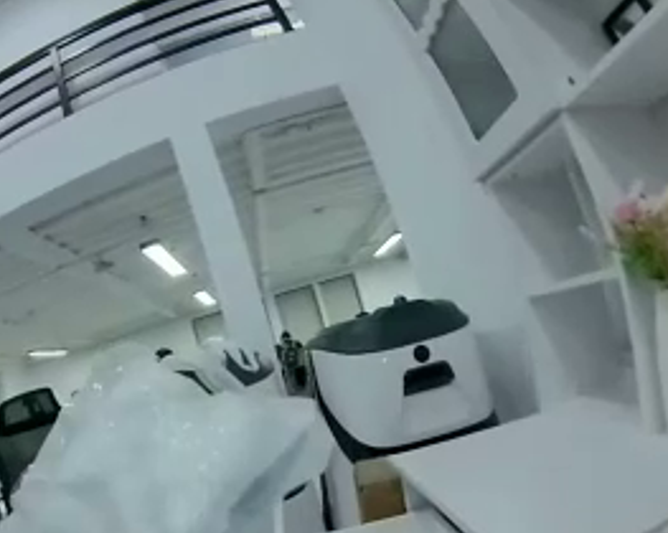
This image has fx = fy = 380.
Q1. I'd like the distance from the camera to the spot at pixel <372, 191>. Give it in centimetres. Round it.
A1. 506 centimetres

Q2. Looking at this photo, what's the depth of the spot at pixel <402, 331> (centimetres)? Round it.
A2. 126 centimetres

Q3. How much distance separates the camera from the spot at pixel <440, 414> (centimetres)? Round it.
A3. 121 centimetres

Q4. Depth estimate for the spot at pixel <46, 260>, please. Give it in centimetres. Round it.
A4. 299 centimetres

